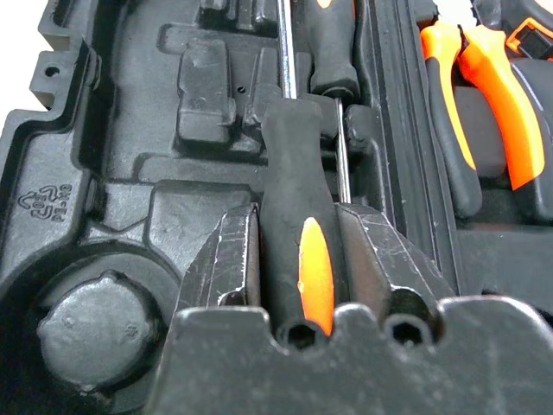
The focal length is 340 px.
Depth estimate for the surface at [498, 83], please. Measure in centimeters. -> 15.9 centimetres
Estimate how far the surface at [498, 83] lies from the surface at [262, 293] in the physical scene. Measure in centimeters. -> 15.6 centimetres
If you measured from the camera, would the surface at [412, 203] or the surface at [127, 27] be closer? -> the surface at [412, 203]
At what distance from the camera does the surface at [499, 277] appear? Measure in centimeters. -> 12.7 centimetres
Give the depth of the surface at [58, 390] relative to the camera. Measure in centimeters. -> 9.6 centimetres
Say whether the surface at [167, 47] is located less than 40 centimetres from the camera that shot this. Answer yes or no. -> yes
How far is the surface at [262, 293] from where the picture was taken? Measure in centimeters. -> 7.9 centimetres
